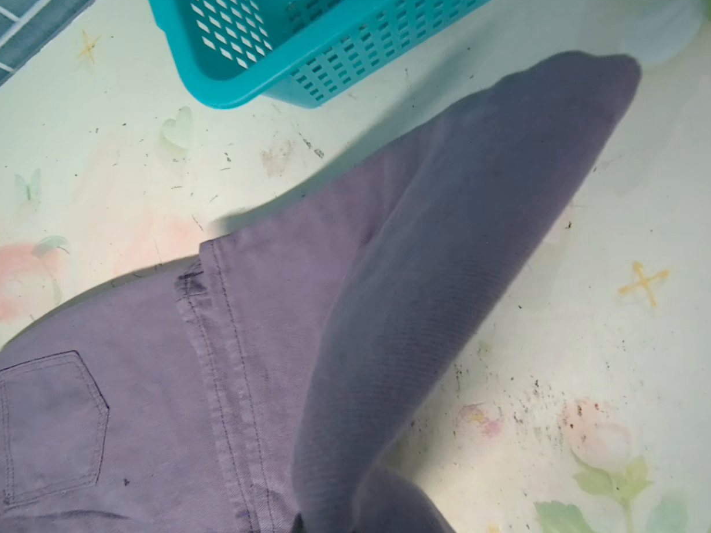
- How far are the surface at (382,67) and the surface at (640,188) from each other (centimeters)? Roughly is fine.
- 18 centimeters
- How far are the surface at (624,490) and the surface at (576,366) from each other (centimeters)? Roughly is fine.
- 7 centimeters
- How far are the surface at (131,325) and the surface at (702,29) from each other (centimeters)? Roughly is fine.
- 44 centimeters
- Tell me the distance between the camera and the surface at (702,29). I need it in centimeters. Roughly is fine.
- 26 centimeters
